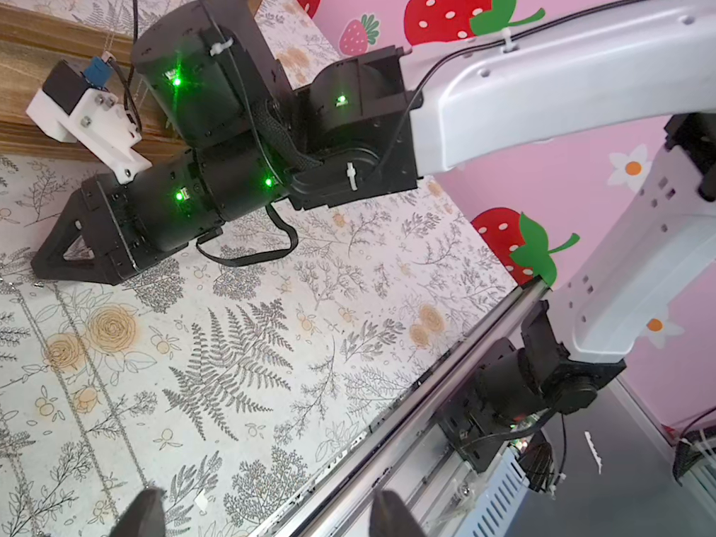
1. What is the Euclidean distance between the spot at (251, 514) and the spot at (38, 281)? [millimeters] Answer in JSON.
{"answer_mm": 235}
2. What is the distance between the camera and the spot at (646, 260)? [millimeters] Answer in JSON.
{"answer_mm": 400}
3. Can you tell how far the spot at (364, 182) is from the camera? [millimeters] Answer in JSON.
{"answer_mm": 276}
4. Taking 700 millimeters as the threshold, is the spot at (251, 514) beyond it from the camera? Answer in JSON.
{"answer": false}
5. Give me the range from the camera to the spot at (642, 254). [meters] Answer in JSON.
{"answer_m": 0.40}
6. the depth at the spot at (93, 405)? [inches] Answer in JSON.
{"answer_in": 13}
